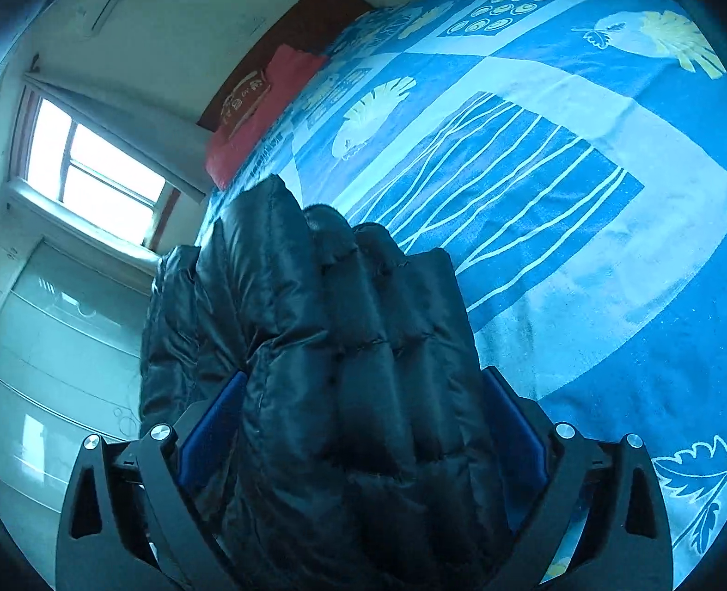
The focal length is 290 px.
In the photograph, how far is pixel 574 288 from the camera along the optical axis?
0.278ft

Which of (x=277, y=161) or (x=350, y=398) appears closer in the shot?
(x=350, y=398)

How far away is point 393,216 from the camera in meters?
0.179

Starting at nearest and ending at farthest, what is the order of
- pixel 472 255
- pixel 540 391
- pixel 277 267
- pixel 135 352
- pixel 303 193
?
pixel 540 391 → pixel 277 267 → pixel 472 255 → pixel 303 193 → pixel 135 352

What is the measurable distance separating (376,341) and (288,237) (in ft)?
0.177

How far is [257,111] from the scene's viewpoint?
101.9 cm

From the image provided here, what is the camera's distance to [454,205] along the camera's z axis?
5.65 inches

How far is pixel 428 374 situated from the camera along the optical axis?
3.47 inches

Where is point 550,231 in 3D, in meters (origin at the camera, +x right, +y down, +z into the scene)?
(0.078, -0.027, 0.098)

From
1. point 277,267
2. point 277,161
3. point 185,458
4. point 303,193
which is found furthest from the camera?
point 277,161

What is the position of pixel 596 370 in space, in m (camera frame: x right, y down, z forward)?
(0.078, 0.025, 0.069)

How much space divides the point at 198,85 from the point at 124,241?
1.345 m

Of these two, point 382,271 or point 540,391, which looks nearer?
point 540,391

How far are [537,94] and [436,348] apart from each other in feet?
0.542

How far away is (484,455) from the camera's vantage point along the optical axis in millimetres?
78

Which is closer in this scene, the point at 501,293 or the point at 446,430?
the point at 446,430

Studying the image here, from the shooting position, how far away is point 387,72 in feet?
1.025

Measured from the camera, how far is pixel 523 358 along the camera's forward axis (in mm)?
92

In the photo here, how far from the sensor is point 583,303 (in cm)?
8.0

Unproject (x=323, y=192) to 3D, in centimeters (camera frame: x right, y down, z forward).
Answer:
(-4.1, -10.6, 27.9)

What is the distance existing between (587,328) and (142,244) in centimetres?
266.6

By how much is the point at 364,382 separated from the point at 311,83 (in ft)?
3.672

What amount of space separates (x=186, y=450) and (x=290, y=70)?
54.90 inches
